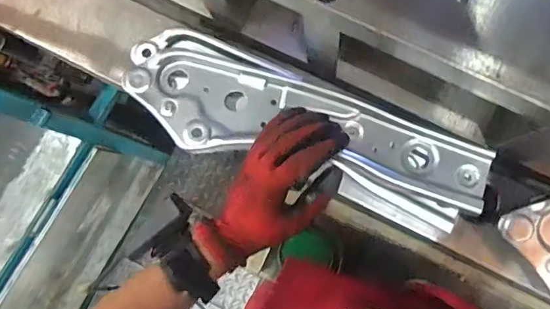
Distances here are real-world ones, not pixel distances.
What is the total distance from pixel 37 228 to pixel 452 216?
31.06 inches

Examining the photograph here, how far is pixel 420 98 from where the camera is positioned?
1.894 ft

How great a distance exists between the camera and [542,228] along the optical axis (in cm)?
50.9

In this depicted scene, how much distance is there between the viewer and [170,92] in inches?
22.57

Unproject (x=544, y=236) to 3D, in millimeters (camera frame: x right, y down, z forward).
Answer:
(292, 88, 508)

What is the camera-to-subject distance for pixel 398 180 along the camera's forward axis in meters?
0.561

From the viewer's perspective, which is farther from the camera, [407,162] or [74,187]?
[74,187]

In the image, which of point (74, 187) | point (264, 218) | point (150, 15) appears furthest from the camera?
point (74, 187)

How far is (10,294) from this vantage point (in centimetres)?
99.5

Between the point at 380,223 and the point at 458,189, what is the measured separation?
0.349 ft

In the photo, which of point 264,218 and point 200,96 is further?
point 200,96

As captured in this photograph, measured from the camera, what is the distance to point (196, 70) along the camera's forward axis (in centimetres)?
59.1

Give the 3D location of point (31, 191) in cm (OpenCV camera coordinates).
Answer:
(-47.5, 6.9, 98.5)

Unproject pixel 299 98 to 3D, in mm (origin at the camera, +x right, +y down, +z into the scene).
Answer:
(30, -68, 565)

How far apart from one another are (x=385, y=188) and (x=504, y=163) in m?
0.152

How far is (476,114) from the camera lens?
556 millimetres

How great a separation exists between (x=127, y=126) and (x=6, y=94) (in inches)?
18.03

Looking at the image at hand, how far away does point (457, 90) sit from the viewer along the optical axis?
0.557m

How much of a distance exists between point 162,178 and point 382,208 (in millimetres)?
990

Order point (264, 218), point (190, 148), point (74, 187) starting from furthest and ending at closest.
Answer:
point (74, 187) > point (190, 148) > point (264, 218)

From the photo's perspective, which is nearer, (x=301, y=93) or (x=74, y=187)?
(x=301, y=93)

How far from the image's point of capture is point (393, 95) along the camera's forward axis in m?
0.587

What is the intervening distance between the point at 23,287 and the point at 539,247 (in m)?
0.972
